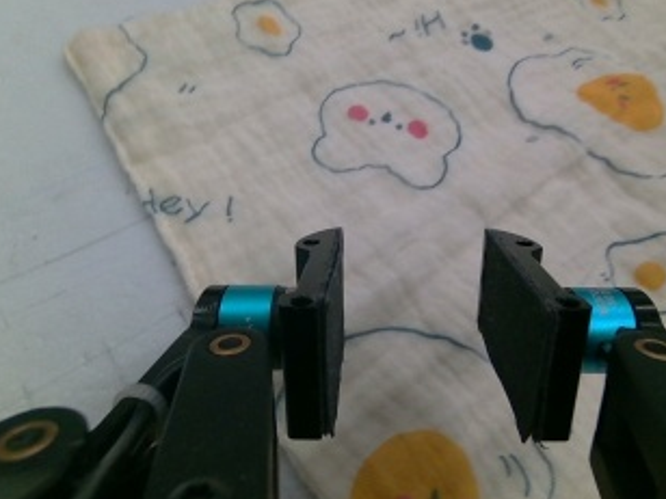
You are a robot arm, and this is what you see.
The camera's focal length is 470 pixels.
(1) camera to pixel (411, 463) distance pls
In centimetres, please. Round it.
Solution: 12 centimetres
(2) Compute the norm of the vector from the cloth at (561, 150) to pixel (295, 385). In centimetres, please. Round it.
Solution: 15 centimetres
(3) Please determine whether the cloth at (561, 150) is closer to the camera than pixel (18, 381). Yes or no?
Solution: no
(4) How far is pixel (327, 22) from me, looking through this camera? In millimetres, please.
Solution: 196 millimetres
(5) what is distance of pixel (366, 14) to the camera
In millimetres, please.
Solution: 201 millimetres
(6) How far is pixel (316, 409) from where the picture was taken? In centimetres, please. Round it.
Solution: 8 centimetres
